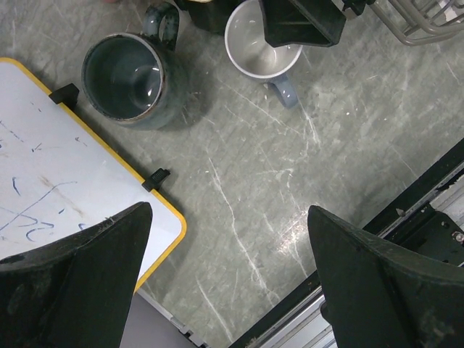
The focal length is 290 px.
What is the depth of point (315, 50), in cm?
32.5
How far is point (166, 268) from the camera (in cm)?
38.6
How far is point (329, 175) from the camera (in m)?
0.349
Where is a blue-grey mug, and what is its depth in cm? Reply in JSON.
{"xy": [134, 76], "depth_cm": 33.5}
